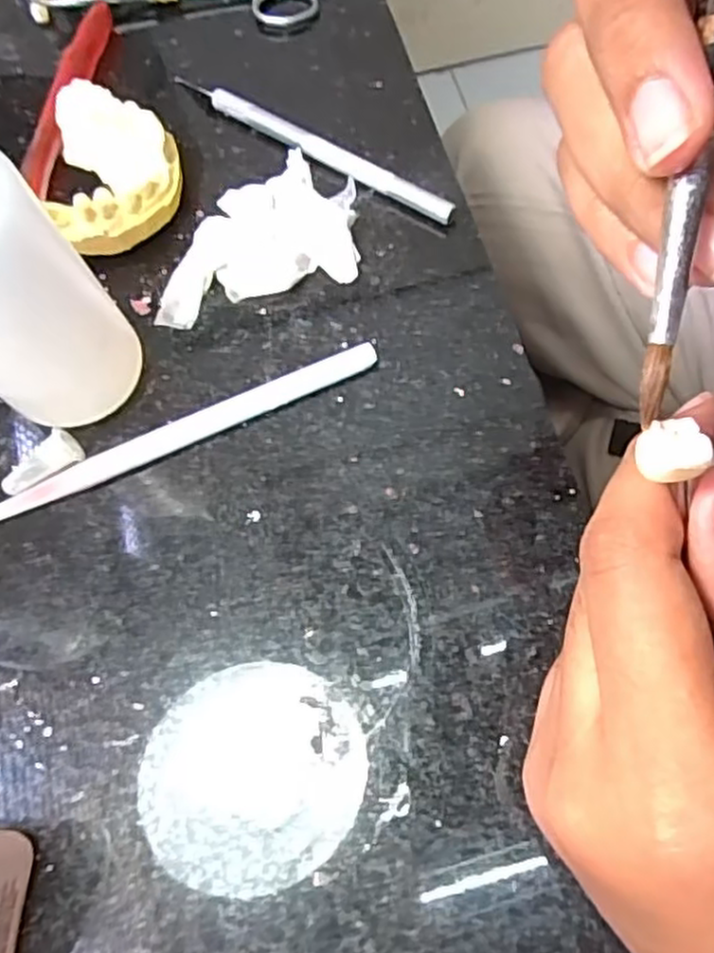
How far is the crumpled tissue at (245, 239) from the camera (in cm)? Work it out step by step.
Edge pixels: (155, 315), (360, 257)
Actual size across the line of sight: about 7.9 cm
Size in the image = sqrt((360 - 155)^2 + (315 - 257)^2) = 213 px
Focal length: about 730 px
Depth = focal length * actual size / size in the image = 730 * 7.9 / 213 = 27.1 cm
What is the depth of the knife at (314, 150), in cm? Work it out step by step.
Edge pixels: (173, 78), (452, 217)
Actual size across the line of sight: about 12.3 cm
Size in the image = sqrt((452 - 173)^2 + (217 - 78)^2) = 312 px
Depth = focal length * actual size / size in the image = 730 * 12.3 / 312 = 28.8 cm
